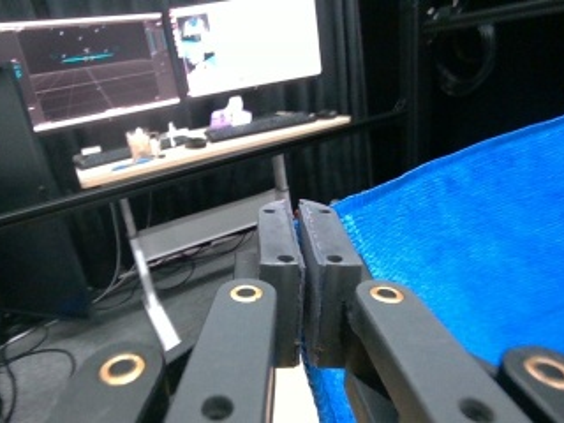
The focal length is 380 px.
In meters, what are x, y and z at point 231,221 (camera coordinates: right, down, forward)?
(-0.245, 0.047, 1.836)

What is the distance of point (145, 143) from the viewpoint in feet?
3.99

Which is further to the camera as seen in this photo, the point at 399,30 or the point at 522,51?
the point at 399,30

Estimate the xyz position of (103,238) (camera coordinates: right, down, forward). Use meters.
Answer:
(-0.889, 0.136, 1.839)

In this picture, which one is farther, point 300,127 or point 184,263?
point 184,263

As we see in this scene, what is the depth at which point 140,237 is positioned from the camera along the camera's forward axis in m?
1.61

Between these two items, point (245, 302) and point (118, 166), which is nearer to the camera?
point (245, 302)

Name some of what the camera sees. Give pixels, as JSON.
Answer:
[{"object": "cloth", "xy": [497, 245]}]

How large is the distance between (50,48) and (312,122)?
0.97m

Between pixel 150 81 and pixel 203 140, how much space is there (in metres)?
0.39

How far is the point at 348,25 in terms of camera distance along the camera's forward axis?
2.38 metres

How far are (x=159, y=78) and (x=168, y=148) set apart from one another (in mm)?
350

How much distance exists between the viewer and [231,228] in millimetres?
1846

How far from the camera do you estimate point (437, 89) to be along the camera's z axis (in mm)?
1500

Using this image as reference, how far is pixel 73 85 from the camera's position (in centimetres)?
131.5

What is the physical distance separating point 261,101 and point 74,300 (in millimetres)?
1370

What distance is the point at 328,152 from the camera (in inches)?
98.95

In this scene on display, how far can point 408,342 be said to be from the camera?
61 millimetres
